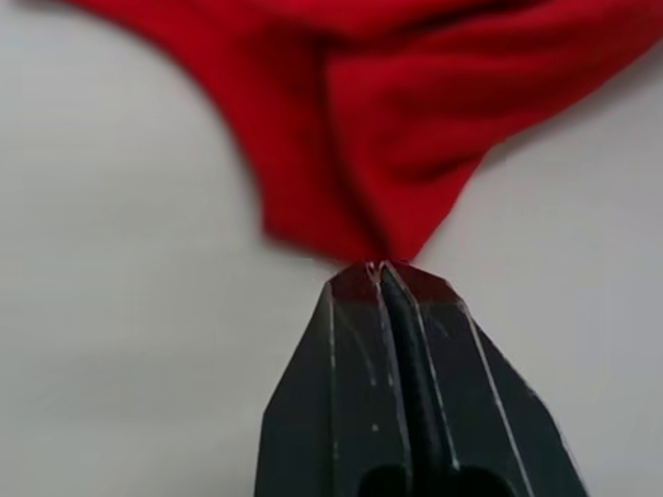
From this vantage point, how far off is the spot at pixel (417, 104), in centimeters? about 14.6 cm
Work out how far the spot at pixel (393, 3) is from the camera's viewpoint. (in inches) about 6.2 in
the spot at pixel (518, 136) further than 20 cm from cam no
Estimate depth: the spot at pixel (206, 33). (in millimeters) about 172 mm
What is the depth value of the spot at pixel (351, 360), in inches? about 2.6 in
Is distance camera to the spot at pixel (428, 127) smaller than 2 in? no
